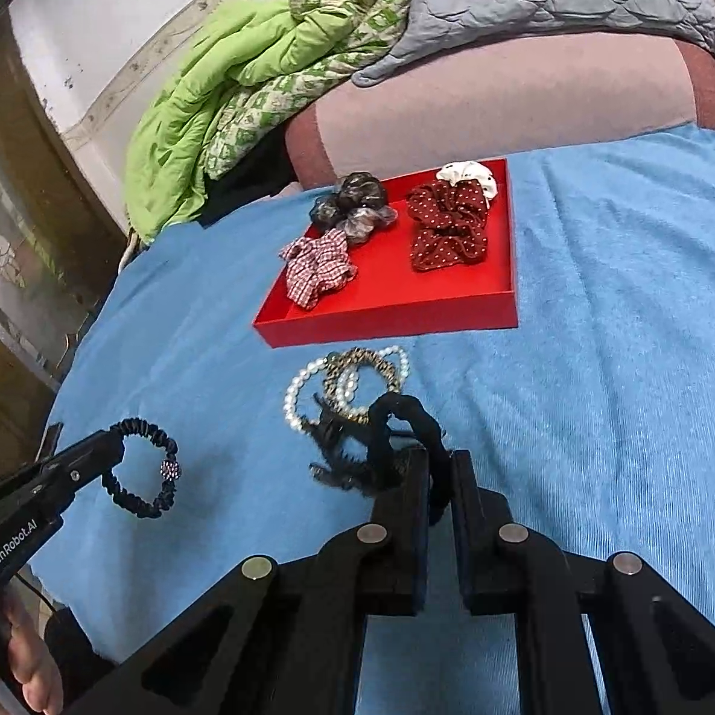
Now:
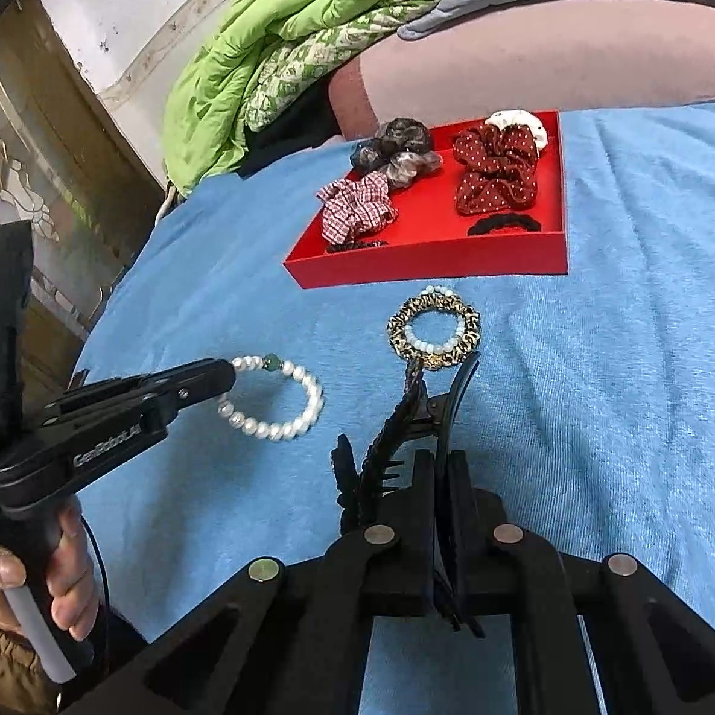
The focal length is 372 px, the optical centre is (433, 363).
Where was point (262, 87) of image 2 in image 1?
[221, 134]
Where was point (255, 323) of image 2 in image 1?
[229, 382]
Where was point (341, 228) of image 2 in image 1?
[306, 288]
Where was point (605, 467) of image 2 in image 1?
[560, 503]
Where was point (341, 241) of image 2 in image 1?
[306, 300]
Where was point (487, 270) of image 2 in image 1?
[444, 327]
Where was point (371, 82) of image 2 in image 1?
[326, 130]
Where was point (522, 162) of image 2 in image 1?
[473, 217]
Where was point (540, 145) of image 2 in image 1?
[490, 196]
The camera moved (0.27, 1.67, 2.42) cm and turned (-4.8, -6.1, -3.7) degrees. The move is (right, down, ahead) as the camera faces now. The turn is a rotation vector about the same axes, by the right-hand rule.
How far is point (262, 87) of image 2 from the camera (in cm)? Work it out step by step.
Match in image 1: (221, 134)
Lens distortion: too large to triangulate
Depth ~ 52.0 cm
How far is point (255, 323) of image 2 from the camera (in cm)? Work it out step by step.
Match in image 1: (229, 382)
Lens distortion: too large to triangulate
Depth ~ 32.2 cm
